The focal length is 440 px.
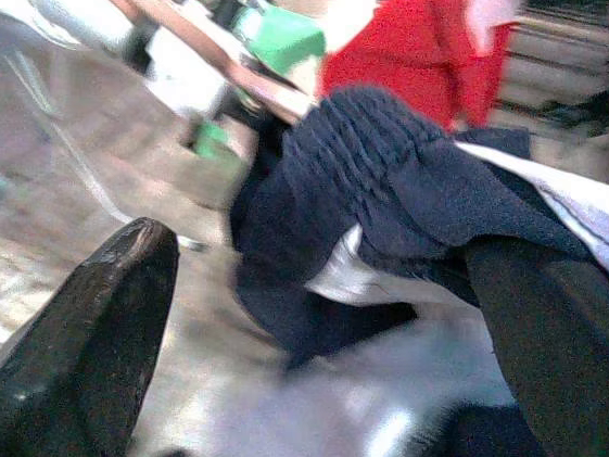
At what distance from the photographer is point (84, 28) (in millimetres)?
289

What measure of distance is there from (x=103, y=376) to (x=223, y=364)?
2.840 ft

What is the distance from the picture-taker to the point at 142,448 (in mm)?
784

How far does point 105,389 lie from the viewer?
64mm

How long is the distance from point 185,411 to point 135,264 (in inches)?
33.05

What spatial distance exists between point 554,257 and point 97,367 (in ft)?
0.253

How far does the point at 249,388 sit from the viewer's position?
860 mm

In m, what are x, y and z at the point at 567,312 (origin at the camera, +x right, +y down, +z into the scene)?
(0.041, 0.013, 0.069)

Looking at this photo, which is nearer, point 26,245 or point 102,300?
point 102,300

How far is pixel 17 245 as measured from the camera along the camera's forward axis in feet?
3.344

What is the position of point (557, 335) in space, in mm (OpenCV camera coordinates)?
(40, 17, 71)

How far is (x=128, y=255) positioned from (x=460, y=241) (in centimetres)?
6.8

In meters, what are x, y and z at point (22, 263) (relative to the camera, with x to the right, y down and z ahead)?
(-0.647, 0.080, 0.982)

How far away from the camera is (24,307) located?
0.909 meters

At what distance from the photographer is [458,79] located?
0.574 meters

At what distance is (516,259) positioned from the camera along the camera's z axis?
0.084 m

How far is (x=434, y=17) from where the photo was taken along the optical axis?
502 millimetres

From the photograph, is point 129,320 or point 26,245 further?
point 26,245

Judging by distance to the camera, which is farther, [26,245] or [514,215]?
[26,245]

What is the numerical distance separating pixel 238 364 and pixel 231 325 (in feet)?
0.274
